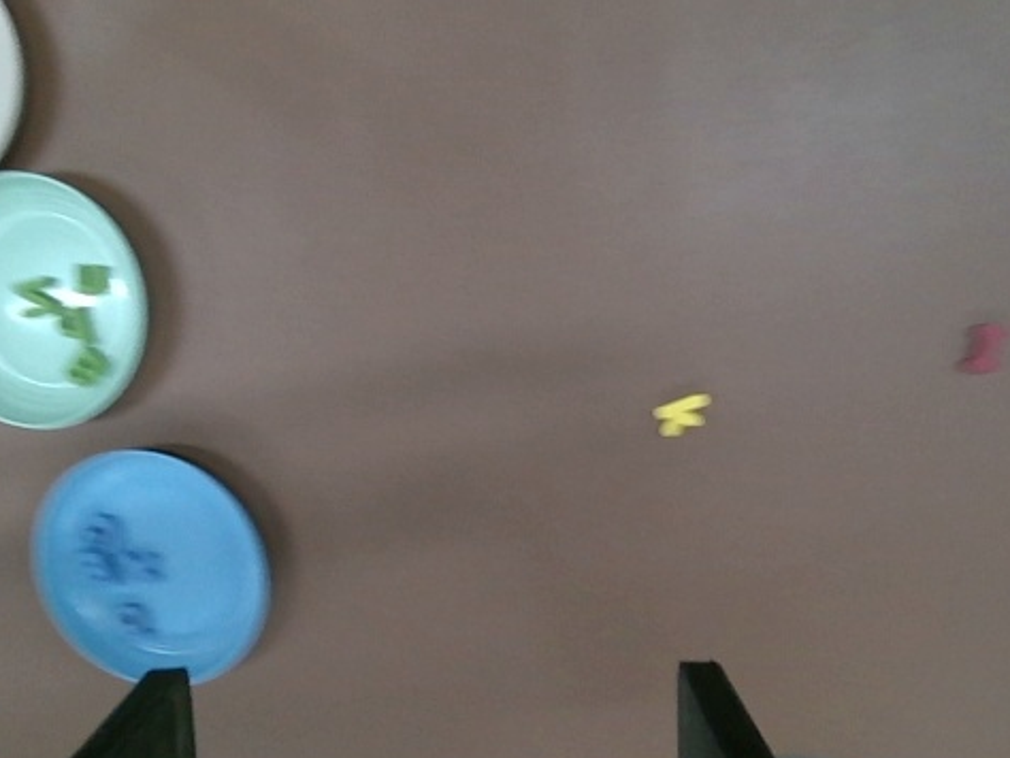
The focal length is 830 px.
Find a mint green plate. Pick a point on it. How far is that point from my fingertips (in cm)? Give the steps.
Where the fingertips would meet: pixel (438, 676), depth ≈ 16.4 cm
Mint green plate: pixel (7, 352), depth ≈ 66.6 cm
Forward = object depth − fingertip depth = 66.6 − 16.4 = 50.2 cm
Right of the fingertips ≈ -38.4 cm
Down from the fingertips ≈ -7.9 cm
Straight-line distance = √(forward² + right² + down²) = √(50.2² + (-38.4)² + (-7.9)²) = 63.7 cm
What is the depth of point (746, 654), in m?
0.607
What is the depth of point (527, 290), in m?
0.591
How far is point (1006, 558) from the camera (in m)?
0.564
